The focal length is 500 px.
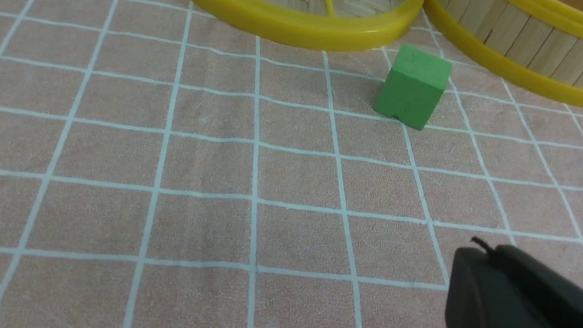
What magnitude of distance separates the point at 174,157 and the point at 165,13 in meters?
0.126

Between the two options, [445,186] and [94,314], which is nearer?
[94,314]

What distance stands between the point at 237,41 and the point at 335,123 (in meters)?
0.089

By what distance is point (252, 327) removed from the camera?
0.668 feet

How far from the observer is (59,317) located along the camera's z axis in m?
0.188

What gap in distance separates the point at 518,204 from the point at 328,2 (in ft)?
0.597

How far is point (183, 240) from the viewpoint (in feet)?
0.727

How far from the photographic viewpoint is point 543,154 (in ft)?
1.088

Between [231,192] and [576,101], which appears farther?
[576,101]

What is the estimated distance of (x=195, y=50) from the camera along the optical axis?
31.2 cm

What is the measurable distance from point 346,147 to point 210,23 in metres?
0.129

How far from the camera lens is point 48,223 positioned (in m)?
0.211

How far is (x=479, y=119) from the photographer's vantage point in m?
0.339

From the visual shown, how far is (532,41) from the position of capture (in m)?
0.360

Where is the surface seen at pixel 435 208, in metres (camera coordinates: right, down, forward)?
(0.078, 0.024, 0.274)

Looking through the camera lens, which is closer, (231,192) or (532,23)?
(231,192)

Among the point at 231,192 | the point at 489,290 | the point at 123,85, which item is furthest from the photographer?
the point at 123,85

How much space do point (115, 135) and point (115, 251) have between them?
0.219 feet

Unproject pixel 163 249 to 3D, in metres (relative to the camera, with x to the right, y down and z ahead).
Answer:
(-0.055, 0.037, 0.216)

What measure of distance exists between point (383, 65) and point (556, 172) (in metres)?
0.131

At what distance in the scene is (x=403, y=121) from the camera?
31.7 cm

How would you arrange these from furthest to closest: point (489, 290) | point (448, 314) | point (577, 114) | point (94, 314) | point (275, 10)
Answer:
1. point (577, 114)
2. point (275, 10)
3. point (94, 314)
4. point (448, 314)
5. point (489, 290)

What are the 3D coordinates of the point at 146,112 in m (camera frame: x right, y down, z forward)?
(-0.077, -0.027, 0.267)
